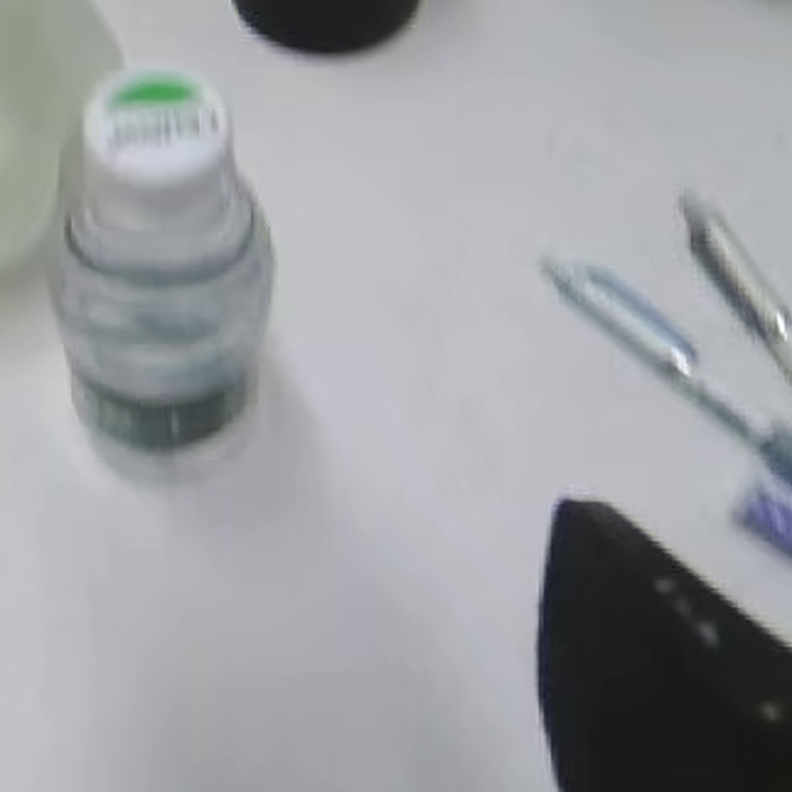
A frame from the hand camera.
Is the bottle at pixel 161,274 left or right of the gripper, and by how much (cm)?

Left: 1.7 cm.

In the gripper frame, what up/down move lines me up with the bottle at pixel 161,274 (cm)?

Down: 2.5 cm.

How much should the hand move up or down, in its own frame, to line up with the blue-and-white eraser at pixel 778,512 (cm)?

Down: 13.2 cm.

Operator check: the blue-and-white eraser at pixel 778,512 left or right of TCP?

Right.

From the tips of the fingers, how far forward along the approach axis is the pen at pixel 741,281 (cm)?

28.9 cm.

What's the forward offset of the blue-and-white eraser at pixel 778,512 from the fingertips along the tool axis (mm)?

226 mm.

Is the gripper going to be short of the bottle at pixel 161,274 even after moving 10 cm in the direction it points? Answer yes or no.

Yes.

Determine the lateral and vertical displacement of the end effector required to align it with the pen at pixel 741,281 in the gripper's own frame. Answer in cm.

Right: 17.5 cm, then down: 8.1 cm.

